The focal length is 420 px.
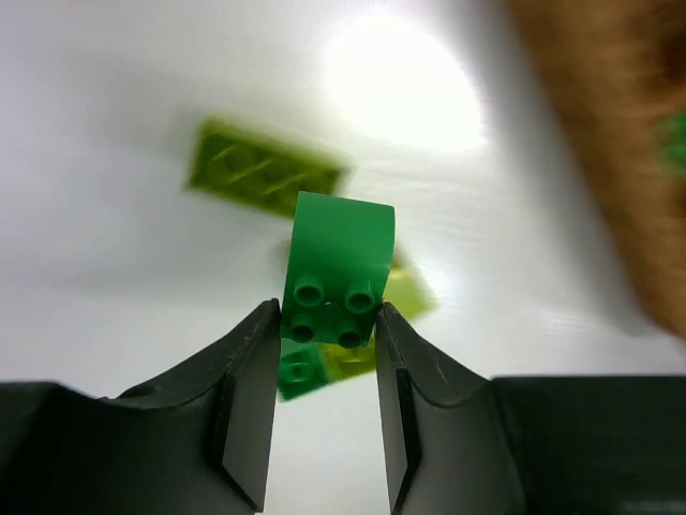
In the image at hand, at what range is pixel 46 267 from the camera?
0.203 m

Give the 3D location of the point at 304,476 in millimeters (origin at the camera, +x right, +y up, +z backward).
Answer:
(-29, -153, -293)

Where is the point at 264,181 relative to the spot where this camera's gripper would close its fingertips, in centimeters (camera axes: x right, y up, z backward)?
(-2.9, 5.2, -3.3)

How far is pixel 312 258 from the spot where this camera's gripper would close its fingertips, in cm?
2.5

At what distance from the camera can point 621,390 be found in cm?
3.3

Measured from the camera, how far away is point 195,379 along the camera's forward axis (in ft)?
0.263

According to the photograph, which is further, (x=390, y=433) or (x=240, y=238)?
(x=240, y=238)

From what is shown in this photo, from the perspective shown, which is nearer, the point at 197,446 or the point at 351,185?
the point at 197,446

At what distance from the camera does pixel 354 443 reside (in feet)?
0.934

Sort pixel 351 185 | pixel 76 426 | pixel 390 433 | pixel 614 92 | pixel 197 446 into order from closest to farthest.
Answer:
pixel 76 426 → pixel 197 446 → pixel 390 433 → pixel 614 92 → pixel 351 185

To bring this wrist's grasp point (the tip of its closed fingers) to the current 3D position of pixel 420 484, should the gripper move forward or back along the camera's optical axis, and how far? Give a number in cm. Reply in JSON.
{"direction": "back", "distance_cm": 8.2}

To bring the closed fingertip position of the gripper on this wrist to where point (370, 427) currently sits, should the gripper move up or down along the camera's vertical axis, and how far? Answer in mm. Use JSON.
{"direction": "down", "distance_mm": 95}

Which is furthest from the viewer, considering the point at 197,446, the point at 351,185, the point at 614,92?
the point at 351,185

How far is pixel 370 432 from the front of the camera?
283 mm

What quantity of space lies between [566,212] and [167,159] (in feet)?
0.676

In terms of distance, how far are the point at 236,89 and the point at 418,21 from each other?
83 millimetres

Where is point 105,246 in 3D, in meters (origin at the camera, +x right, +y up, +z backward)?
(-0.117, 0.006, -0.202)

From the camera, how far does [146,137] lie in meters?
0.183

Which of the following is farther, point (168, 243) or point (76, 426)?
point (168, 243)

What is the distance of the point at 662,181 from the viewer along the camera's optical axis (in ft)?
0.528

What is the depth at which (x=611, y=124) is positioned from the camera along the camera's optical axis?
152 millimetres

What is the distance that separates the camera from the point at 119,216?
0.197 m

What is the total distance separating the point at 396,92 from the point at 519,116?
6.3 cm

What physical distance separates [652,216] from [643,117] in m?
0.041

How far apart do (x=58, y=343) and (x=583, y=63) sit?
0.273m

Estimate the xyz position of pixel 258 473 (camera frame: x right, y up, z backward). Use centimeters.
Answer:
(-2.2, -5.5, -10.6)

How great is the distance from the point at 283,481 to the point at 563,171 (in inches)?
10.47
